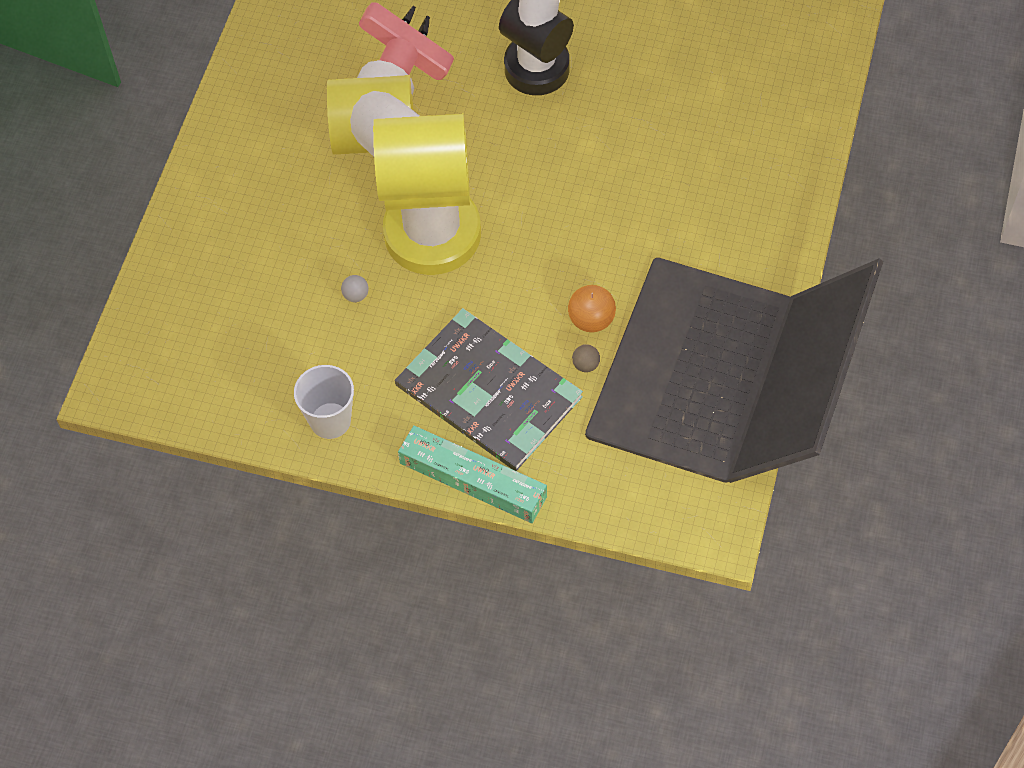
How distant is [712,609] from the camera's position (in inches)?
133.82

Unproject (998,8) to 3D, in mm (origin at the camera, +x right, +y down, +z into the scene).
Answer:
(1002, -773, 4020)

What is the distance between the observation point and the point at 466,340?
2.792 metres

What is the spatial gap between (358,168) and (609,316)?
475mm

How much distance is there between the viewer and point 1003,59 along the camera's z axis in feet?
12.981

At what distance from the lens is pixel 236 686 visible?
335.2 centimetres

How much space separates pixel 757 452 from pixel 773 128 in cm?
58.7

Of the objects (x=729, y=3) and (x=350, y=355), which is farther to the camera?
(x=729, y=3)

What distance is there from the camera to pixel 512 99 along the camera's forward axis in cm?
301.6

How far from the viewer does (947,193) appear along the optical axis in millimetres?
3804

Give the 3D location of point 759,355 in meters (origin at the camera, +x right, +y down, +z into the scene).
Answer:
(0.352, -0.040, 2.773)

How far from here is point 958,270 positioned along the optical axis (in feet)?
12.201

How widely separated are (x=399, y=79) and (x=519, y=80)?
9.99 inches

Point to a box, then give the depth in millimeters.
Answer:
(473, 474), 2664 millimeters

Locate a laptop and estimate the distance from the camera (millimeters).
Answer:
(730,370), 2764 millimeters

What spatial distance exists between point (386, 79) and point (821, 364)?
0.748m

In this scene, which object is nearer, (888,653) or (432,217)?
(432,217)

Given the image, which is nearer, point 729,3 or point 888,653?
point 729,3

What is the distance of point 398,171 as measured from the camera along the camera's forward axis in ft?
8.359
